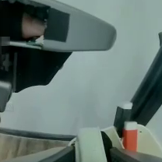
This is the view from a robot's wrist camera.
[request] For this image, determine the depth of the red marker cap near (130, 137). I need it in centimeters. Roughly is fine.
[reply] 10
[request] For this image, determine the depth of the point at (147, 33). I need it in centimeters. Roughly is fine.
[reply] 67
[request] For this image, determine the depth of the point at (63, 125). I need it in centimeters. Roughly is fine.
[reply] 99
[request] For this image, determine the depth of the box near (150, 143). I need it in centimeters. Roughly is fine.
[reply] 12
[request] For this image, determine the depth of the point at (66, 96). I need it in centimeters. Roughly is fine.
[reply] 85
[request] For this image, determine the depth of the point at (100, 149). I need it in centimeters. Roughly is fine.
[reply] 10
